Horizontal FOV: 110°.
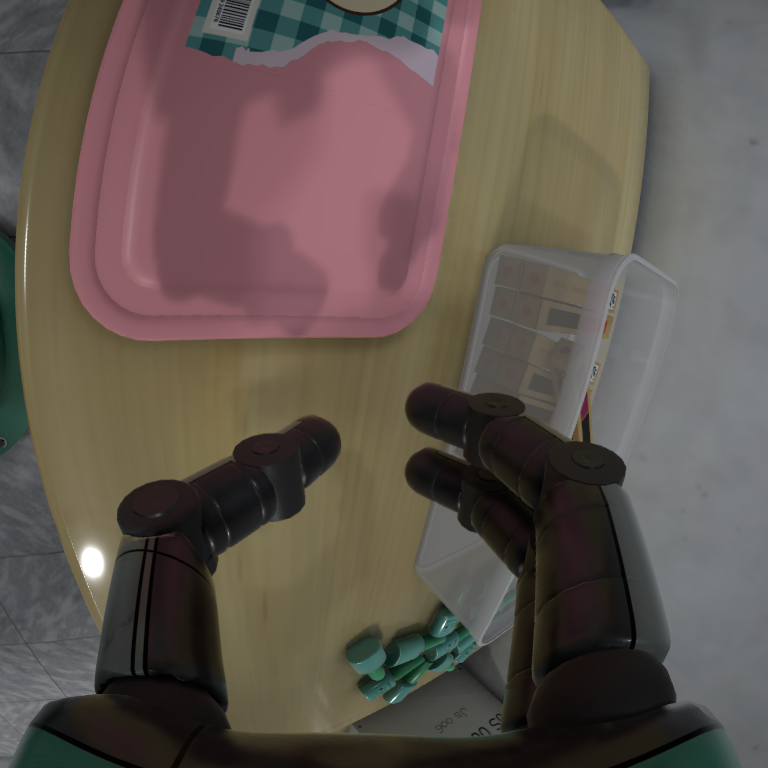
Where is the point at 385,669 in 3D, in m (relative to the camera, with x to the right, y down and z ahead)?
(0.002, 0.290, 0.335)

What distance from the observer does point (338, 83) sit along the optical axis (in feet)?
0.388

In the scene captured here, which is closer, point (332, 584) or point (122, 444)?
point (122, 444)

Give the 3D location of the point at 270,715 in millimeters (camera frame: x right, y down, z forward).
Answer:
(-102, 298, 262)

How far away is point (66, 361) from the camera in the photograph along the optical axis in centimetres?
10.9

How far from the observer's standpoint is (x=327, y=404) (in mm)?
184

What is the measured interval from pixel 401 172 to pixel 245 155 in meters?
0.065

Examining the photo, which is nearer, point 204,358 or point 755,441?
point 204,358

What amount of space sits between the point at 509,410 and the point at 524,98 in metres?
0.202

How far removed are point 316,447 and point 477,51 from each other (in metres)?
0.209

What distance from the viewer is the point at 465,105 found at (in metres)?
0.153

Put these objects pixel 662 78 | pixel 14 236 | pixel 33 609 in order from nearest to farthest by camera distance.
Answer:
pixel 662 78, pixel 14 236, pixel 33 609

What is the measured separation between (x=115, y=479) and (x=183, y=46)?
0.528ft

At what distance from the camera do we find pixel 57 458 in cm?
11.6

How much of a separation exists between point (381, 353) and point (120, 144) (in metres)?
0.143

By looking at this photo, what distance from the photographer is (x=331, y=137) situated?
0.126 metres

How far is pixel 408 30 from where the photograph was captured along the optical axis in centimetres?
12.1

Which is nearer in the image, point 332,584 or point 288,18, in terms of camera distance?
point 288,18

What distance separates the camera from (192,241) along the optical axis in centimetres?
11.4

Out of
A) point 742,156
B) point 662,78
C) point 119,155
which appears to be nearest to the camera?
point 119,155

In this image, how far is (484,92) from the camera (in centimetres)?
16.8

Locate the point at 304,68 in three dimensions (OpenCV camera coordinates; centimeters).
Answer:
(-2.8, -11.2, 10.9)
